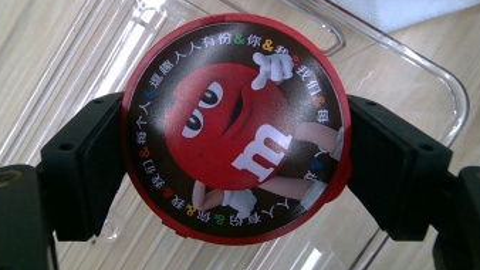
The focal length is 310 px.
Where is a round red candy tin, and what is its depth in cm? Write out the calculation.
Position in the image: (235, 111)
Endpoints: (236, 14), (236, 243)
Span in the image = 243 - 14 = 229 px
Real span ≈ 5.8 cm
Depth = focal length * real span / span in the image = 310 * 5.8 / 229 = 7.9 cm
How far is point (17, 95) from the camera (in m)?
0.175
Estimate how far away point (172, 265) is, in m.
0.166
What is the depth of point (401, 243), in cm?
15.8
